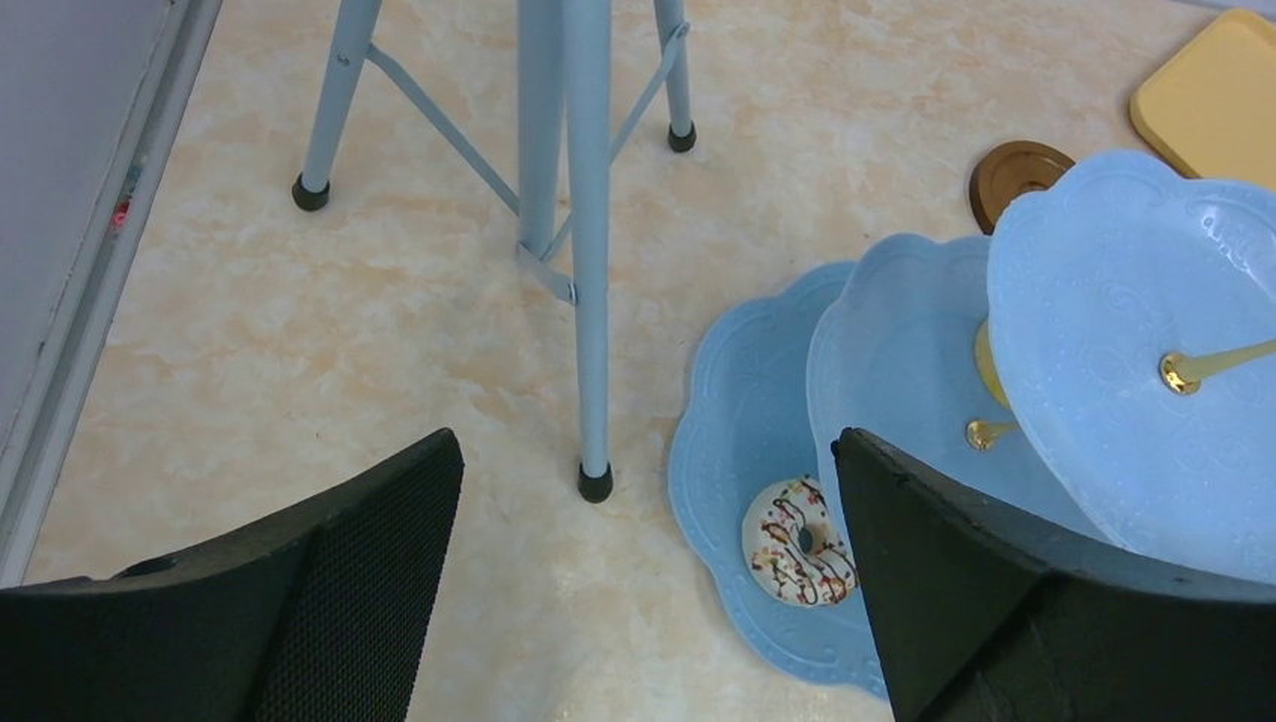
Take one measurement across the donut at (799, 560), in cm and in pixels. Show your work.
True size ~ 6.6 cm
Edge pixels: (766, 489), (821, 605)
Size in pixels = sqrt((821 - 766)**2 + (605 - 489)**2) = 128 px
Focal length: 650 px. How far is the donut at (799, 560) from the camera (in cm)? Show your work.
Distance from the camera = focal length * true size / size in pixels = 650 * 6.6 / 128 = 33.5 cm
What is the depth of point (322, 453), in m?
0.35
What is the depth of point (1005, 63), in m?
0.54
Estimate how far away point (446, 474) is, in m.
0.14
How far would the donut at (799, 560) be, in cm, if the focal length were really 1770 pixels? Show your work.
Distance from the camera = focal length * true size / size in pixels = 1770 * 6.6 / 128 = 91.3 cm
